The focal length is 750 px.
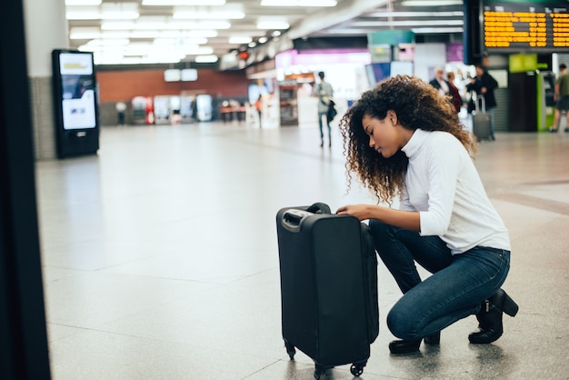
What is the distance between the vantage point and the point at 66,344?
3.34 m

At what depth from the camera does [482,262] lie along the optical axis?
2.94 meters

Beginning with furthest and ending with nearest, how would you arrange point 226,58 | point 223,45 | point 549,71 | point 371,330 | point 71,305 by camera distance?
point 226,58, point 223,45, point 549,71, point 71,305, point 371,330

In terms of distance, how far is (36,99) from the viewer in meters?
15.9

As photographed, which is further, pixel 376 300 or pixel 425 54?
pixel 425 54

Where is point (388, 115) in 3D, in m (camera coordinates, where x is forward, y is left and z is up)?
(2.94, -0.41, 0.29)

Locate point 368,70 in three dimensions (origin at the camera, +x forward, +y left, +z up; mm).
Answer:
(23281, -2603, 3701)

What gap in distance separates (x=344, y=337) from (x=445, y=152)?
31.3 inches

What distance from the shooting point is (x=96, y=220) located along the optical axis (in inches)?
276

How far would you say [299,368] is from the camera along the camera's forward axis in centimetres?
292

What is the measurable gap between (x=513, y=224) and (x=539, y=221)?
25 cm

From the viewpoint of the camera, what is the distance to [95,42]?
3506cm

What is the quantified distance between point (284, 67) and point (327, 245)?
32538 millimetres

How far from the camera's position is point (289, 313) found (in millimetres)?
2941

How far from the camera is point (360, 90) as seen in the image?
33.8 m

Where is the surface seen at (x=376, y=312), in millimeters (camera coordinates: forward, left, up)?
(2814, -345, -458)

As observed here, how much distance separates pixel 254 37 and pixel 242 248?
3196 centimetres

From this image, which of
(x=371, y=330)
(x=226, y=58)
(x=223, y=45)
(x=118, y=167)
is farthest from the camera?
(x=226, y=58)

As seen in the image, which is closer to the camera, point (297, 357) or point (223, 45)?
point (297, 357)

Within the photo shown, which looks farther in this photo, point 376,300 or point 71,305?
point 71,305

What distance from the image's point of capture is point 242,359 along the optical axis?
3041 mm

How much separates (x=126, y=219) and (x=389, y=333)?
13.6 ft

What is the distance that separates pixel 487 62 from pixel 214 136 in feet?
31.7
